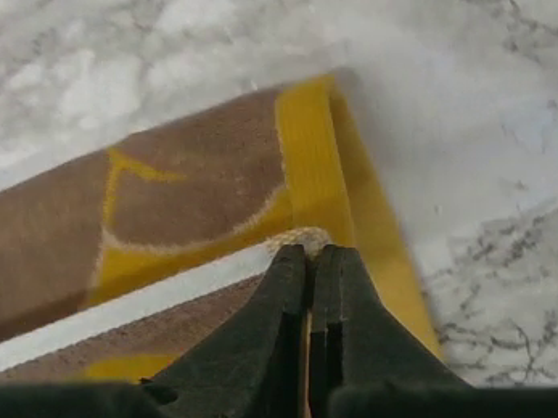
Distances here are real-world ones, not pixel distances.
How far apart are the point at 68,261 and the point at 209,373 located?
0.518ft

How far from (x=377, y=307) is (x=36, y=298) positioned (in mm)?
159

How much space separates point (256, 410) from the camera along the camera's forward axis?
0.067 meters

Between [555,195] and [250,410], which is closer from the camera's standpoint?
[250,410]

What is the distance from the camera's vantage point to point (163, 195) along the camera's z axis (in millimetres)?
219

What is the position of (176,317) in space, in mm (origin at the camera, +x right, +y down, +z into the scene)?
(-30, 32, 214)

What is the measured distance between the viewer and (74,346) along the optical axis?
0.745ft

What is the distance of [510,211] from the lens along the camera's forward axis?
0.207 metres

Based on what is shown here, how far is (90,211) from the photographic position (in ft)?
0.745

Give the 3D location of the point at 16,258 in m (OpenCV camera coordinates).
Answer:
(-0.084, 0.015, 0.235)

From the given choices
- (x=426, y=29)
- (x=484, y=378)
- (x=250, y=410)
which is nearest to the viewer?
(x=250, y=410)

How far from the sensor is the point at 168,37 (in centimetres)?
21.7

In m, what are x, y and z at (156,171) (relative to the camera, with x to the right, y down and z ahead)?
(-0.037, -0.012, 0.220)

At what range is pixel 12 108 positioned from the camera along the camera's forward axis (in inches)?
9.20

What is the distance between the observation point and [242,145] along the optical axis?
0.210 m

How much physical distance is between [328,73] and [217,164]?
0.043m

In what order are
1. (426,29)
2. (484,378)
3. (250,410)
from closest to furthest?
(250,410)
(426,29)
(484,378)

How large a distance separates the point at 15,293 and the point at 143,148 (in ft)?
0.211

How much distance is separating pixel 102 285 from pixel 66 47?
76 mm

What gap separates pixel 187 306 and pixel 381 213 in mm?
65

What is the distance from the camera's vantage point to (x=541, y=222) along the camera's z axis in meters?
0.206

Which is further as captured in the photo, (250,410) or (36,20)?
(36,20)
